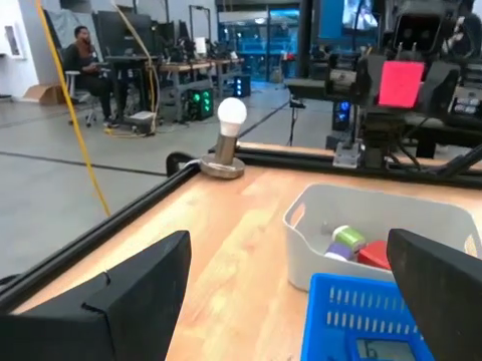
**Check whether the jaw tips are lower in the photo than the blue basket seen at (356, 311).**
no

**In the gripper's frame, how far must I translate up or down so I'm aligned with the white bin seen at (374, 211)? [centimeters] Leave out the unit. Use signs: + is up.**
-12.1

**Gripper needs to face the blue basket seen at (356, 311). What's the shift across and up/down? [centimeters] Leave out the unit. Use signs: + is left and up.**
[-8.1, -15.9]

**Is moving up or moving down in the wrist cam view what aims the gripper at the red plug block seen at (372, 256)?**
down

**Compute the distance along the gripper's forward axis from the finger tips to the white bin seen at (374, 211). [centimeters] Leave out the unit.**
28.7

